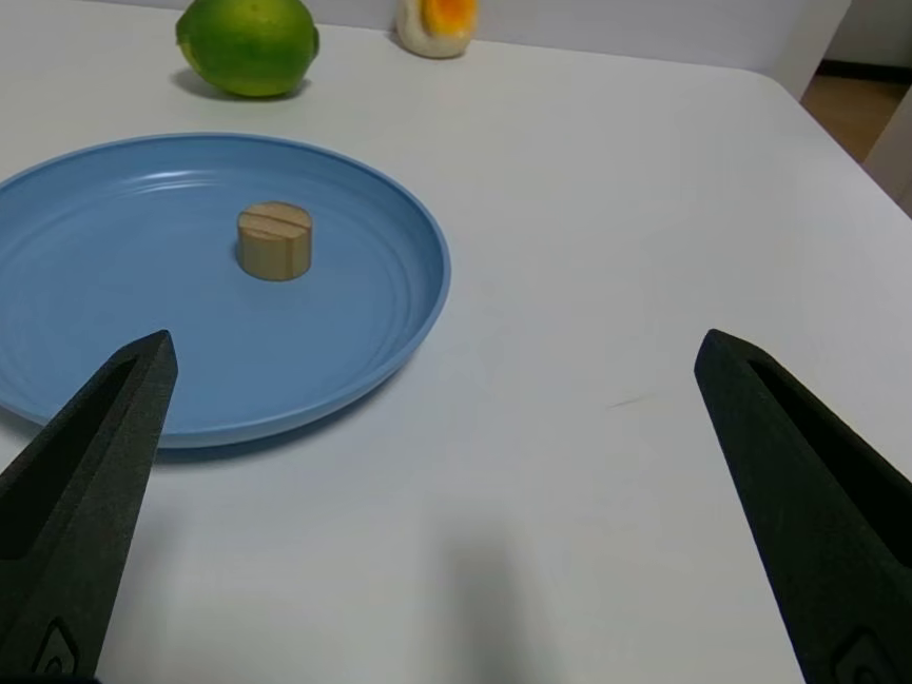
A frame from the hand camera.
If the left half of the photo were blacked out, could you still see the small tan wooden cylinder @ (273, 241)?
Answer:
no
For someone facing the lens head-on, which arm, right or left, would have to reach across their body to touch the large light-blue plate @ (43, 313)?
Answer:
left
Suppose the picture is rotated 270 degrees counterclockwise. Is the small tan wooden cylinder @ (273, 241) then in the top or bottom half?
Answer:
top
